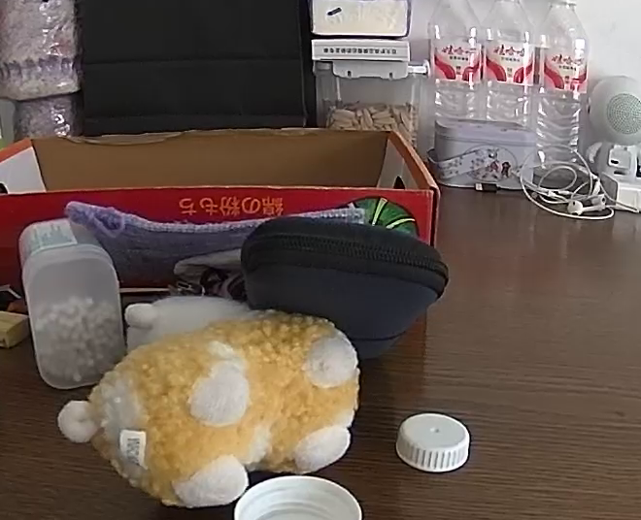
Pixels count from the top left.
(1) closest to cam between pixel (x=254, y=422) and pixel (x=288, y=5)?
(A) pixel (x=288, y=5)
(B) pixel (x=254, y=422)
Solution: (B)
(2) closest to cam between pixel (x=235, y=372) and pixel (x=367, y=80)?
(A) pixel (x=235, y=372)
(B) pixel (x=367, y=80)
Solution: (A)
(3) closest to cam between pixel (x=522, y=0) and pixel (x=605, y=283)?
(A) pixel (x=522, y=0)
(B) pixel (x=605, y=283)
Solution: (B)
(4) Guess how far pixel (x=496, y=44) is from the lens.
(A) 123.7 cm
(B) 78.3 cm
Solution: (B)
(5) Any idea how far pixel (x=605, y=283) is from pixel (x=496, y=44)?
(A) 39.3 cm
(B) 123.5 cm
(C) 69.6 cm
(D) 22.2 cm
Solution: (A)
